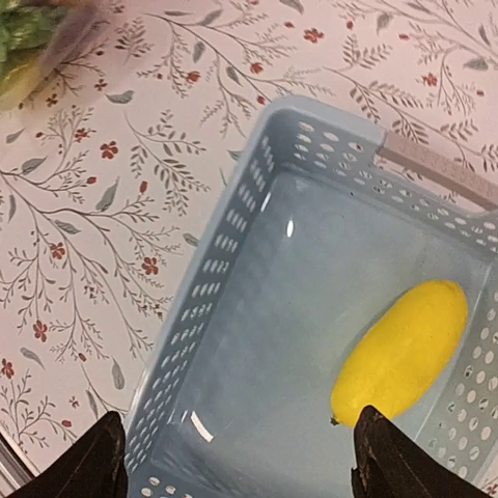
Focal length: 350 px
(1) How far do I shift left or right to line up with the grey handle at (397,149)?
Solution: 8 cm right
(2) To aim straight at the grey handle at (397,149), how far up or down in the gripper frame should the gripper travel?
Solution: 6 cm up
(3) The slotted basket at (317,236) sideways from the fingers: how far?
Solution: 6 cm right
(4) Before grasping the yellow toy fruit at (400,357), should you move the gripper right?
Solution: yes
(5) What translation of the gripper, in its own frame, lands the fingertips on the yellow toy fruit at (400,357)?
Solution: 10 cm right, 5 cm down, 8 cm forward
